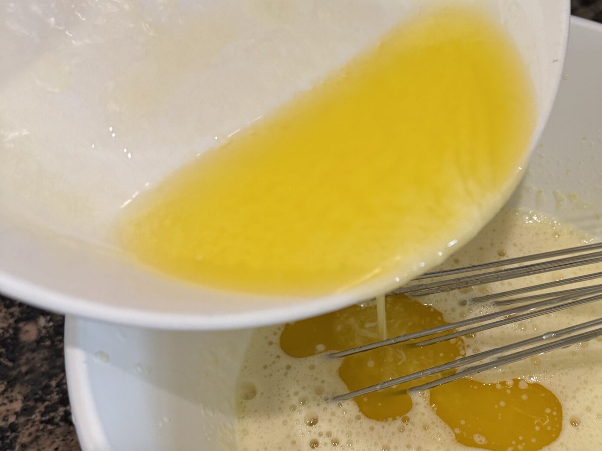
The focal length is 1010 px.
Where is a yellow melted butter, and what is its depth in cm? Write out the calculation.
Pixel: (353, 168)
Endpoints: (147, 265), (527, 81)
Span in pixels = sqrt((527 - 147)**2 + (265 - 81)**2) = 422 px
Actual span ~ 13.0 cm
Depth = focal length * actual span / span in pixels = 1010 * 13.0 / 422 = 31.1 cm
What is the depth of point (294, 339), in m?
0.442
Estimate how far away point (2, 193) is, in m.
0.290
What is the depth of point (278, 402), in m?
0.426
